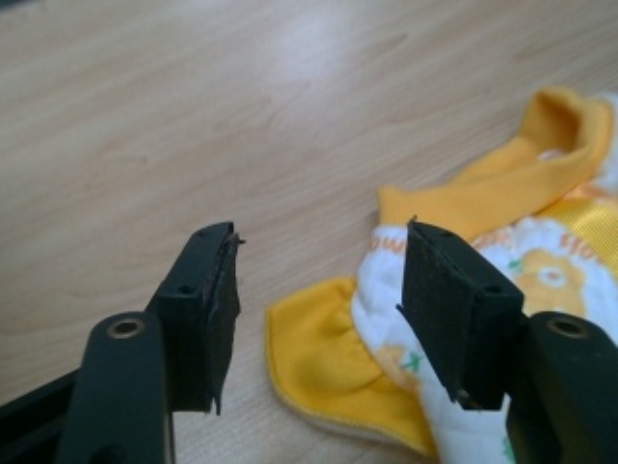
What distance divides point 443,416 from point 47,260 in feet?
0.56

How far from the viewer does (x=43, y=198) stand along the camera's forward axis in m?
0.19

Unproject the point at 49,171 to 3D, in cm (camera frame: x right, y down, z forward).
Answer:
(-13.2, -3.1, 20.3)

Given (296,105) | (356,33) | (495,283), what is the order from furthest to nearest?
(356,33)
(296,105)
(495,283)

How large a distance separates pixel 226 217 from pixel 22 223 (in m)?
0.10

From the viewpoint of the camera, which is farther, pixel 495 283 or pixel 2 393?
pixel 2 393

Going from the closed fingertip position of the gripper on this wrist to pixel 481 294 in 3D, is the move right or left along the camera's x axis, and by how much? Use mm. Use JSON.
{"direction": "right", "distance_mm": 29}

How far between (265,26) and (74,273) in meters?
0.19

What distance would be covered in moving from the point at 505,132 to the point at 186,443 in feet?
0.66

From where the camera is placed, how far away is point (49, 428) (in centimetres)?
5.9

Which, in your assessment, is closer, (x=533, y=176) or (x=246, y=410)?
(x=246, y=410)

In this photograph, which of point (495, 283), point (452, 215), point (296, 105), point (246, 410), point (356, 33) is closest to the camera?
point (495, 283)

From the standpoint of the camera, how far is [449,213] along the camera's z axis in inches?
6.74

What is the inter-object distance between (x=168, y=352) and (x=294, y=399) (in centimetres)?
8.1

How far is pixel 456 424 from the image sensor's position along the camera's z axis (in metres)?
0.12

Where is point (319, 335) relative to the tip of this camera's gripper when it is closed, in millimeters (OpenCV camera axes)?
(2, 29, 37)

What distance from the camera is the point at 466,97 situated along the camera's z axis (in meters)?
0.23

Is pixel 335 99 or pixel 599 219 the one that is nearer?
pixel 599 219

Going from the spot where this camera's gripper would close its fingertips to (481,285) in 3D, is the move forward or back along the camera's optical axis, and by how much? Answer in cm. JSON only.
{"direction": "back", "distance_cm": 3.6}

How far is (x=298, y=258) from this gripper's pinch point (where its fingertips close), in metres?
0.07

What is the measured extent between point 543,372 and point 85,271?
0.17 m

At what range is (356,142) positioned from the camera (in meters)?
0.21

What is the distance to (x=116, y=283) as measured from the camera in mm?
172

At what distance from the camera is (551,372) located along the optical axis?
0.06 m

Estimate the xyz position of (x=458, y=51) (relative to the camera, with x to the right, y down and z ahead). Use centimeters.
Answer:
(8.7, -10.6, 25.1)

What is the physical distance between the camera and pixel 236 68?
24.3 centimetres

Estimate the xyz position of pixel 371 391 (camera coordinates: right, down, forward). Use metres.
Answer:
(0.020, 0.053, 0.140)
